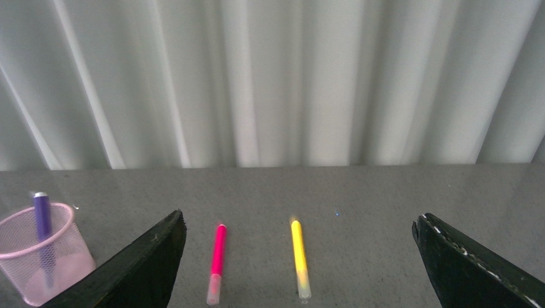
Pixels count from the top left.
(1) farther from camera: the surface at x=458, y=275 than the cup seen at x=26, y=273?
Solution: No
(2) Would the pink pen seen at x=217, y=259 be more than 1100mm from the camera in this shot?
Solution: No
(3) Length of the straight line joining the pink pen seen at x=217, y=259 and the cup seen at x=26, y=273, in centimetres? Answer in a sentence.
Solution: The cup seen at x=26, y=273 lies at a distance from the pink pen seen at x=217, y=259 of about 18.6cm.
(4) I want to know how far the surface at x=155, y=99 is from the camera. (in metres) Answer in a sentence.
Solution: The distance between the lens and the surface at x=155, y=99 is 0.666m.
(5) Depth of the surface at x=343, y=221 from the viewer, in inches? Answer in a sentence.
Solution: The surface at x=343, y=221 is at a depth of 21.9in.
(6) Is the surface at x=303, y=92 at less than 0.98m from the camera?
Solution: Yes
